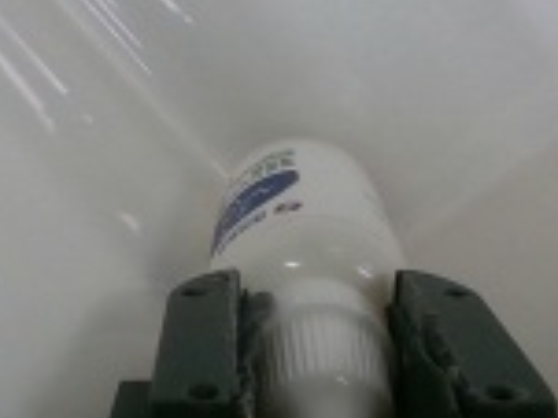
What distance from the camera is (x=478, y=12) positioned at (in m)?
0.16

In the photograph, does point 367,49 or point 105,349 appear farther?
point 105,349

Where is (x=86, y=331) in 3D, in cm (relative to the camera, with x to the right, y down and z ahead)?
(-4.7, 3.0, 19.3)

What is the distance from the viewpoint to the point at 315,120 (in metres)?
0.17

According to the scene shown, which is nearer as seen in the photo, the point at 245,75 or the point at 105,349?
the point at 245,75

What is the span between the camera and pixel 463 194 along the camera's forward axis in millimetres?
175

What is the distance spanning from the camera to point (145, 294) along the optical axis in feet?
0.62

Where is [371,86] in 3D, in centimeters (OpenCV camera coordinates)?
(1.9, -2.5, 17.0)

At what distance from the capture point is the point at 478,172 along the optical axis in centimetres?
17.3

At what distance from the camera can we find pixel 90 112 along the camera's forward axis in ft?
0.57

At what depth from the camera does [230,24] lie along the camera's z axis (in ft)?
0.55

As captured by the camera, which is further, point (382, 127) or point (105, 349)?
point (105, 349)

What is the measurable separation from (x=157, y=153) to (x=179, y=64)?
0.02 m

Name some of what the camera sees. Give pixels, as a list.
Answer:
- small white bottle (304, 234)

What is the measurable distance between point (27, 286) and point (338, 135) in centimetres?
8.2

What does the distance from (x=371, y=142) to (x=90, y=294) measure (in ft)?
0.24

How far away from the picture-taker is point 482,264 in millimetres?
180
